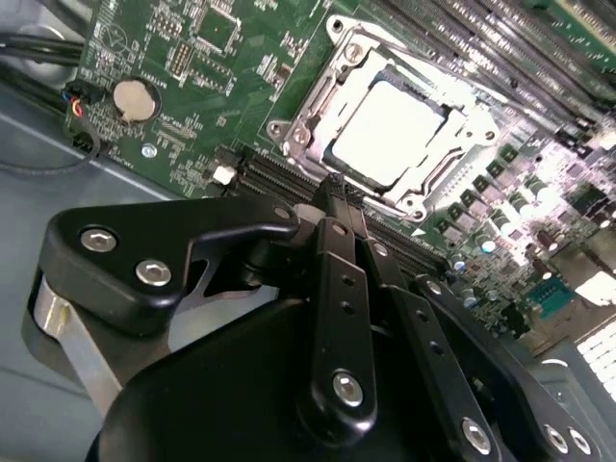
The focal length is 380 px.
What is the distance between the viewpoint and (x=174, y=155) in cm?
20.5

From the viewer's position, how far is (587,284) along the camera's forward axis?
20.8cm

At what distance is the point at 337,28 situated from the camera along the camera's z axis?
0.171 m

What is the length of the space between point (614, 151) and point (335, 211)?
0.165 meters

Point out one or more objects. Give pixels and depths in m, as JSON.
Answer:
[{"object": "coin battery", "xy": [133, 98], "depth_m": 0.184}, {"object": "cpu", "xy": [385, 131], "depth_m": 0.186}]

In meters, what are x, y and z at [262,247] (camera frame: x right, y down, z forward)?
(-0.012, 0.005, 0.107)

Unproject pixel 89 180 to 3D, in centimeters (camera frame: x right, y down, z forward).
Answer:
(-10.9, -2.4, 19.0)

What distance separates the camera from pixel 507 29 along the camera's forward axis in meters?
0.166

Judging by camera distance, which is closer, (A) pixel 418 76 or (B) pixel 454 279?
(A) pixel 418 76

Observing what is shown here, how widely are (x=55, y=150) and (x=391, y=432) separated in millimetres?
206

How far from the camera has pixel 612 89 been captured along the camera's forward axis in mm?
175

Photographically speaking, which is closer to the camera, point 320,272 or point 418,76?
point 320,272

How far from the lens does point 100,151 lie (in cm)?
20.5

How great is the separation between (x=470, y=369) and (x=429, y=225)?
5.37 inches

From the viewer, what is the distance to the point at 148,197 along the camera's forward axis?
206 millimetres

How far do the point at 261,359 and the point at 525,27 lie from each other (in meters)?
0.180

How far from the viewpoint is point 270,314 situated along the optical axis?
8.2 centimetres

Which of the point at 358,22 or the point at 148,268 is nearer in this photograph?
the point at 148,268
